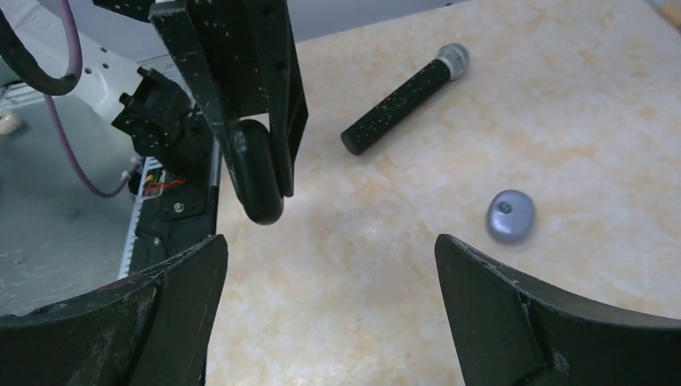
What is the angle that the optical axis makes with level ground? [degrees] 57
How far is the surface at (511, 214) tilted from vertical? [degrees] 84
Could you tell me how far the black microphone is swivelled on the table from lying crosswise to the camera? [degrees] 38
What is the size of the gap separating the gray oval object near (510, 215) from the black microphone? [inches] 7
